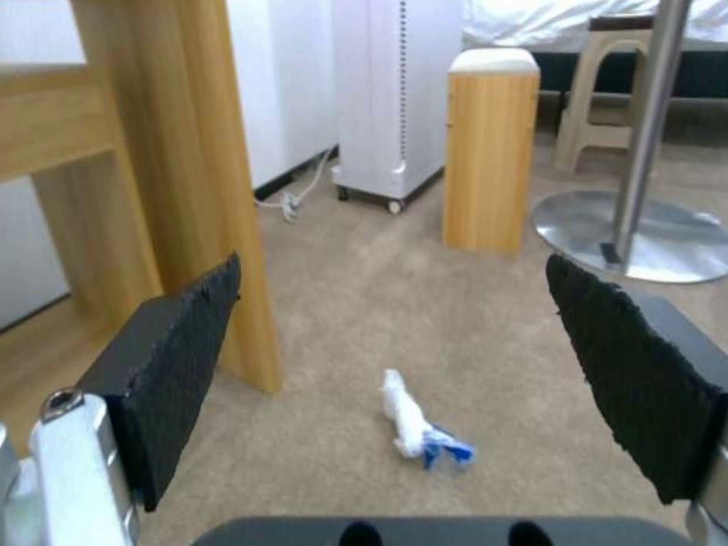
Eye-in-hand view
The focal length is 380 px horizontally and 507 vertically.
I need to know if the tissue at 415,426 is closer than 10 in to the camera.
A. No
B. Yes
A. No
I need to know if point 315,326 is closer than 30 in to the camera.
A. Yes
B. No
B. No
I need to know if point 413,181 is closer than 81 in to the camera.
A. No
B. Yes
B. Yes
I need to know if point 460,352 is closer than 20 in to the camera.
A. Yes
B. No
B. No
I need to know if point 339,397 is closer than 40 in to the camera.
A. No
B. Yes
B. Yes
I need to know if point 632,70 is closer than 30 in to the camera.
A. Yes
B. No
B. No
